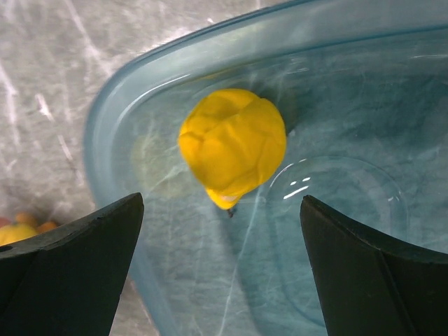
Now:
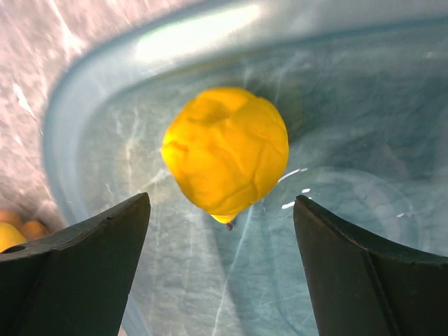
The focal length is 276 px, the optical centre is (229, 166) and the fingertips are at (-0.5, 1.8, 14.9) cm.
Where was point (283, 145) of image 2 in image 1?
[282, 137]
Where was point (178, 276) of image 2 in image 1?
[189, 267]
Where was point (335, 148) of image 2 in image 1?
[330, 139]
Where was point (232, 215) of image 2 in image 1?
[239, 196]
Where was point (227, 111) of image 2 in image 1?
[236, 108]
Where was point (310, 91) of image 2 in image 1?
[307, 90]
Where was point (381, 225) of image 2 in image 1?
[374, 206]
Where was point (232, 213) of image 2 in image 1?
[239, 194]
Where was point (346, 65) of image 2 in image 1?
[337, 67]
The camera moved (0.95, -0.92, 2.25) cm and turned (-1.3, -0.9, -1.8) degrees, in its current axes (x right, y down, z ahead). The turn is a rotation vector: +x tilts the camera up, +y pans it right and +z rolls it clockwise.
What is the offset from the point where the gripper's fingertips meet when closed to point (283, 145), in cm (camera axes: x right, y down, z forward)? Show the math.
Same point in image 1: (282, 137)
Lens distortion: small
Corrected for the turn = (282, 137) rotated by (1.3, 0.9, 1.8) degrees = (288, 132)
Disparity in y = 132 - 145 = -13 px
Pixels from centre = 132 - 166 = -34 px
Depth = (focal length · move down - pixels from centre · move ahead) / disparity = (276 · (-0.92) - (-34) · 2.25) / (-13) = (-253.92 - (-76.5)) / (-13) = -177.42 / (-13) = 13.6 cm
Right of the camera = (x - centre x) · depth / focal length = (283 - 229) · 13.6 / 276 = 2.7 cm
Down from the camera = (y - centre y) · depth / focal length = (145 - 166) · 13.6 / 276 = -1.0 cm
From the fingertips = (right, down, depth) - fingertips = (2.7, -1.0, 13.6) - (-0.5, 1.8, 14.9) = (3.2, -2.8, -1.3) cm
Between the fingers? no
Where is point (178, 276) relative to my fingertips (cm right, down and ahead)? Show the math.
Same point in image 1: (189, 267)
Lens distortion: small
Corrected for the turn = (189, 267) rotated by (1.3, 0.9, 1.8) degrees = (191, 259)
Disparity in y = 259 - 276 = -17 px
Pixels from centre = 259 - 166 = 93 px
Depth = (focal length · move down - pixels from centre · move ahead) / disparity = (276 · (-0.92) - 93 · 2.25) / (-17) = (-253.92 - 209.25) / (-17) = -463.17 / (-17) = 27.2 cm
Right of the camera = (x - centre x) · depth / focal length = (178 - 229) · 27.2 / 276 = -5.0 cm
Down from the camera = (y - centre y) · depth / focal length = (276 - 166) · 27.2 / 276 = 10.8 cm
From the fingertips = (right, down, depth) - fingertips = (-5.0, 10.8, 27.2) - (-0.5, 1.8, 14.9) = (-4.5, 9.0, 12.3) cm
Between the fingers? no
